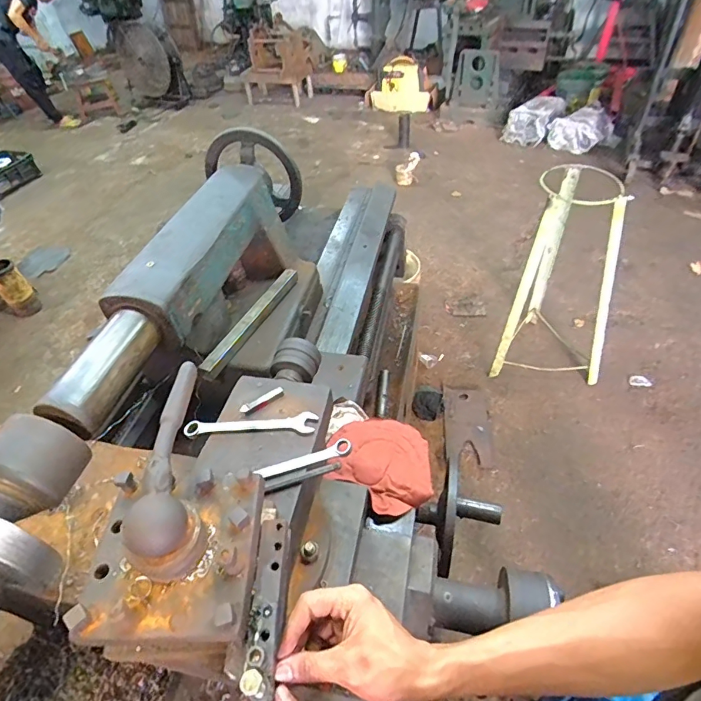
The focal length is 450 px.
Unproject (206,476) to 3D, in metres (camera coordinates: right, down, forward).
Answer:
(-0.134, 0.117, 0.421)

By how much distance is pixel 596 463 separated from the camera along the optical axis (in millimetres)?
1623

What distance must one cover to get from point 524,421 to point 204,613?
160.2cm

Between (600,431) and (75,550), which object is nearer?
(75,550)

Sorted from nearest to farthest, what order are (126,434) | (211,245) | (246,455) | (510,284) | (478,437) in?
(246,455) → (211,245) → (126,434) → (478,437) → (510,284)

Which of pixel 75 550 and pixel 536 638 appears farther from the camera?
pixel 75 550

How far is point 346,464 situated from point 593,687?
1.272 ft

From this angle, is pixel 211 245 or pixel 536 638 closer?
pixel 536 638

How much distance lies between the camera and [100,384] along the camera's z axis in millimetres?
555

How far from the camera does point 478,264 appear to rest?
2478mm

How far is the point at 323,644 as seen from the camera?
398mm

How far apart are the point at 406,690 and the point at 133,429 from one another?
641 mm

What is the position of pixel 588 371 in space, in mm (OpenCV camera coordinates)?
(966, 87, 1834)

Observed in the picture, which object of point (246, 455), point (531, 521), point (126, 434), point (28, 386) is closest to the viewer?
point (246, 455)

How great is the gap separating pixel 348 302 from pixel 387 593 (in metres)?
0.64

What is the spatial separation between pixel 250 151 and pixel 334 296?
0.35 meters

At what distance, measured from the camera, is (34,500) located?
1.533 ft

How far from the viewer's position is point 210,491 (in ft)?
1.41

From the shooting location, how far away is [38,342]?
215.0 cm

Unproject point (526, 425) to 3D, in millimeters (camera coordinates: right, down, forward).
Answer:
(680, 289, 1743)

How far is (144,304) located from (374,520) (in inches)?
16.94

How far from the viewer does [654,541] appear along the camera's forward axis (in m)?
1.42

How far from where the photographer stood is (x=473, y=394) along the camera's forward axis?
6.059ft
